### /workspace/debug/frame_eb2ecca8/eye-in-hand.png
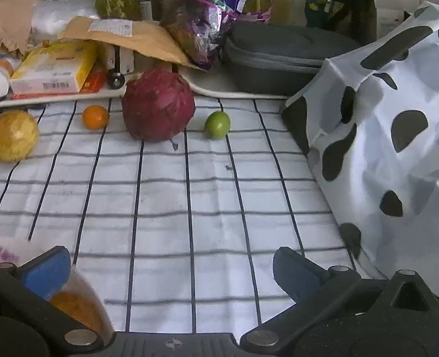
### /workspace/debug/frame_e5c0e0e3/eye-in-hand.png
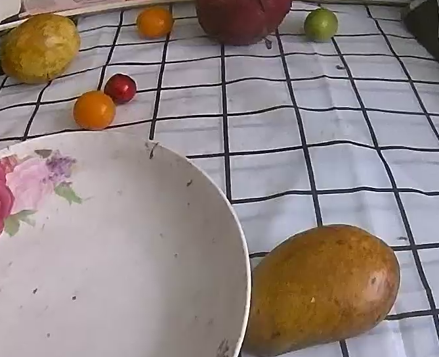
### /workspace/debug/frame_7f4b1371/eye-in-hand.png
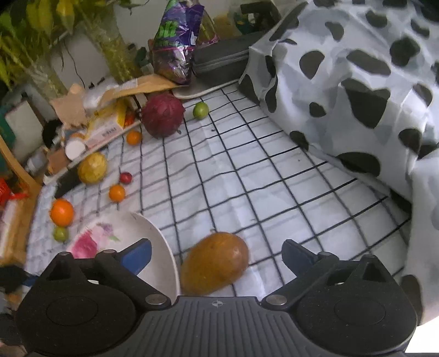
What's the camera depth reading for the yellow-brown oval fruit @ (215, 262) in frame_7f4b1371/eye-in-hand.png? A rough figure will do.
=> approximately 169 millimeters
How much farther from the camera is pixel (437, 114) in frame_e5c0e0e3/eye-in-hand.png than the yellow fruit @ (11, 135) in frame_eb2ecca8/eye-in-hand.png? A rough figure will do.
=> 67 millimeters
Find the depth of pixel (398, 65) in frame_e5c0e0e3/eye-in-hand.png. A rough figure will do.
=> approximately 367 millimeters
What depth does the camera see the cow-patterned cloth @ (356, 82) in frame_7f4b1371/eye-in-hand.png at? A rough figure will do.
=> approximately 180 millimeters
